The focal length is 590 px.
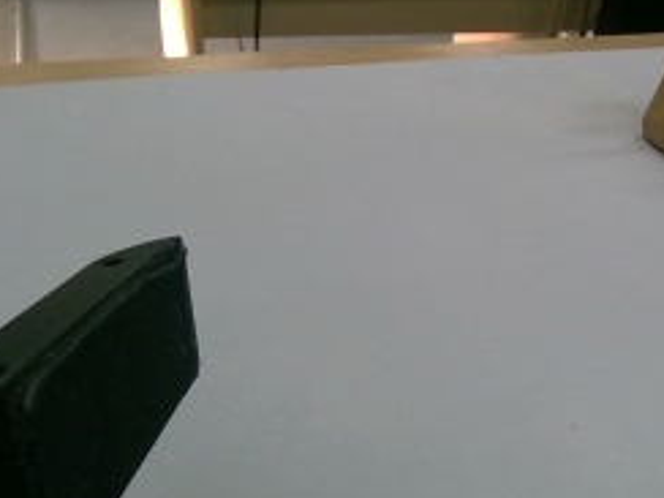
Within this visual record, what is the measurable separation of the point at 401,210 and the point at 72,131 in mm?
192

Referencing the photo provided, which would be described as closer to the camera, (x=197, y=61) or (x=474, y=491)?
(x=474, y=491)

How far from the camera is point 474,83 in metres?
0.46

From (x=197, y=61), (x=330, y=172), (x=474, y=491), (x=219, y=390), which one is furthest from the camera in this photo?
(x=197, y=61)

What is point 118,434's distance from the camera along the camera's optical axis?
0.251 feet

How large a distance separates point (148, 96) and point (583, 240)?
0.932 ft

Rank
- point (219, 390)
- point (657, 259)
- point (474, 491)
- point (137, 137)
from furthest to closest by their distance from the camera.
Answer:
1. point (137, 137)
2. point (657, 259)
3. point (219, 390)
4. point (474, 491)

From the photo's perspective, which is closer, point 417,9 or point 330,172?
point 330,172

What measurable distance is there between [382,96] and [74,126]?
0.641 feet

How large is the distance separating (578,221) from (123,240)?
0.22m

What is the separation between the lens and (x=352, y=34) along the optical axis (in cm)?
172.8

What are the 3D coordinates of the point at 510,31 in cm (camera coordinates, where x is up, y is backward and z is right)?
(73.3, -191.3, 59.9)

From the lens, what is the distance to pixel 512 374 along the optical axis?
21.3cm

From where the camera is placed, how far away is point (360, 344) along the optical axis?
0.736 feet

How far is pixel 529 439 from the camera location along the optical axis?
19.0 centimetres

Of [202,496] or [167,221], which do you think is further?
[167,221]

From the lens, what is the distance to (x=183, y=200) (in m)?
0.30

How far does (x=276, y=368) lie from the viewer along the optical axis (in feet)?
0.70

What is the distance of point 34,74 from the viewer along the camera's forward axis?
1.541 feet

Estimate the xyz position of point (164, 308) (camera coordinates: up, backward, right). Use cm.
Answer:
(-0.8, -8.8, -2.3)

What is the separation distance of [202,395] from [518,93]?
0.35m

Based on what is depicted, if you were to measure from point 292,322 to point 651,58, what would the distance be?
511 mm

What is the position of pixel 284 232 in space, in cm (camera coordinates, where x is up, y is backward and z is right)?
(0.8, -28.2, -2.1)
